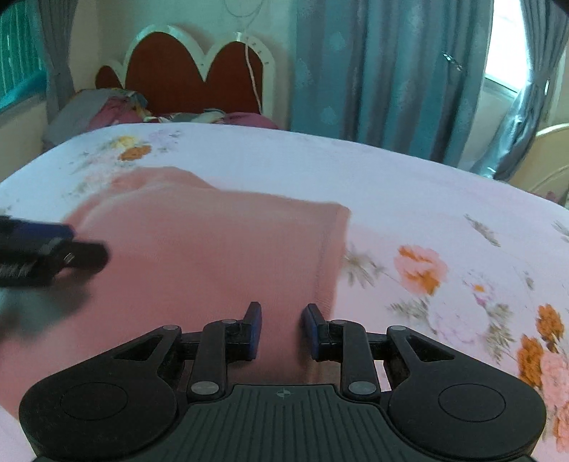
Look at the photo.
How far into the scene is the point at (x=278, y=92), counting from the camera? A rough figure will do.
about 123 cm
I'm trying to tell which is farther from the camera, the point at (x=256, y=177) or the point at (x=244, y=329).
the point at (x=256, y=177)
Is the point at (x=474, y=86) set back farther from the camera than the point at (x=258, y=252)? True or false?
true
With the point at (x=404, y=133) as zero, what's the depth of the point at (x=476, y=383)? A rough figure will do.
about -107 cm
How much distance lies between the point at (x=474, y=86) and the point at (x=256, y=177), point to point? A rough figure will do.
about 112 cm
